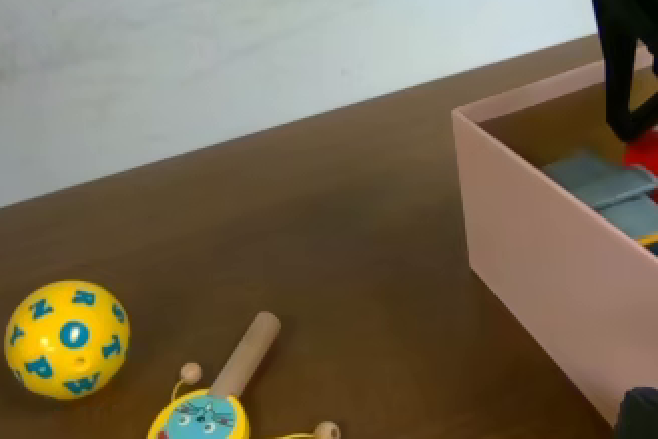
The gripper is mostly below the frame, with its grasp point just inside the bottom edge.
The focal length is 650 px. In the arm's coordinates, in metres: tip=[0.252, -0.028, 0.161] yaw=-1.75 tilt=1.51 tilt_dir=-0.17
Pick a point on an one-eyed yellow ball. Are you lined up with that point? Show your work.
One-eyed yellow ball: pixel (71, 323)
Spot straight below the gripper: below the picture
Offset right in the picture ≈ -0.149 m
Offset up in the picture ≈ 0.190 m
Picture right, in the arm's axes = (cos(yaw), sin(yaw)) = (cos(-1.75), sin(-1.75)) = (-0.178, -0.984)
Picture up, in the arm's axes = (-sin(yaw), cos(yaw)) = (0.984, -0.178)
Move = offset right × picture right + offset up × picture up = -0.149 × (-0.178, -0.984) + 0.190 × (0.984, -0.178) = (0.213, 0.113) m
Target = tip + move = (0.252, -0.028) + (0.213, 0.113) = (0.465, 0.085) m
Length of the move = √(0.213² + 0.113²) = 0.241 m
Lined up (within 0.02 m)? 0.241 ≥ 0.02, so no
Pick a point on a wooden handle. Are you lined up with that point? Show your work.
Wooden handle: pixel (249, 353)
Spot straight below the gripper: below the picture
Offset right in the picture ≈ -0.067 m
Offset up in the picture ≈ 0.194 m
Picture right, in the arm's axes = (cos(yaw), sin(yaw)) = (cos(-1.75), sin(-1.75)) = (-0.178, -0.984)
Picture up, in the arm's axes = (-sin(yaw), cos(yaw)) = (0.984, -0.178)
Move = offset right × picture right + offset up × picture up = -0.067 × (-0.178, -0.984) + 0.194 × (0.984, -0.178) = (0.203, 0.031) m
Target = tip + move = (0.252, -0.028) + (0.203, 0.031) = (0.455, 0.003) m
Length of the move = √(0.203² + 0.031²) = 0.205 m
Lined up (within 0.02 m)? 0.205 ≥ 0.02, so no
